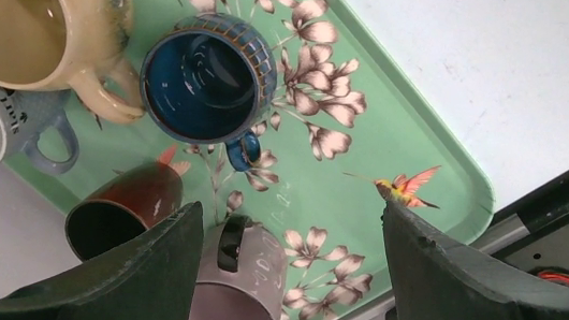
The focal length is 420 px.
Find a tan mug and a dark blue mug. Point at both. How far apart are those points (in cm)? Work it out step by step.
Tan mug: pixel (42, 4), depth ≈ 29.5 cm
Dark blue mug: pixel (209, 74), depth ≈ 31.9 cm
Offset in the image plane ≈ 12.3 cm
Depth offset = 31.9 - 29.5 = 2.4 cm
Distance = √(offset in the image plane² + depth offset²) = √(12.3² + 2.4²) = 12.5 cm
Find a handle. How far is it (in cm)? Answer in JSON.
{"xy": [44, 163], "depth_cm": 29.3}
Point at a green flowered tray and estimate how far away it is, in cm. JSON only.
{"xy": [348, 114], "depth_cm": 32.2}
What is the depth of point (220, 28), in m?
0.249
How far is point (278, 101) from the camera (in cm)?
32.4
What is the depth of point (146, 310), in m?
0.095
